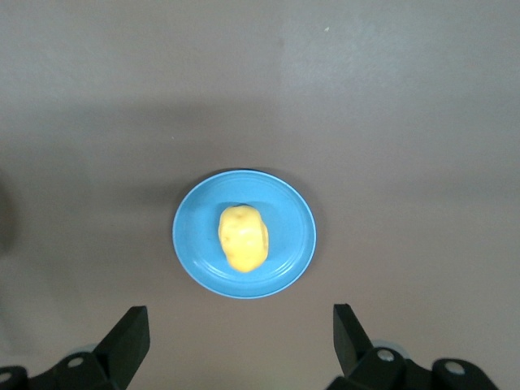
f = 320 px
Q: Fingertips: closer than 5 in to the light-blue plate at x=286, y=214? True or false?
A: False.
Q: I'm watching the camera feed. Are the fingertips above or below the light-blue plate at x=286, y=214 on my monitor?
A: Below.
